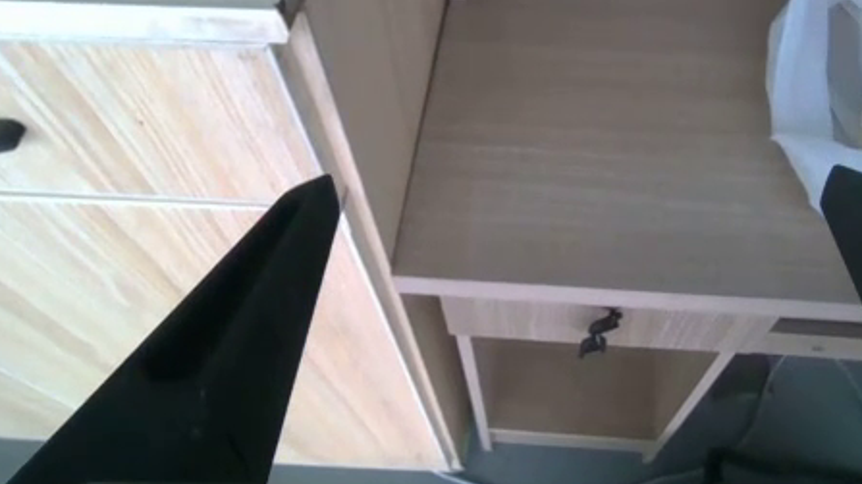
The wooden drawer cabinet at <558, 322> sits 578 millimetres from the camera.
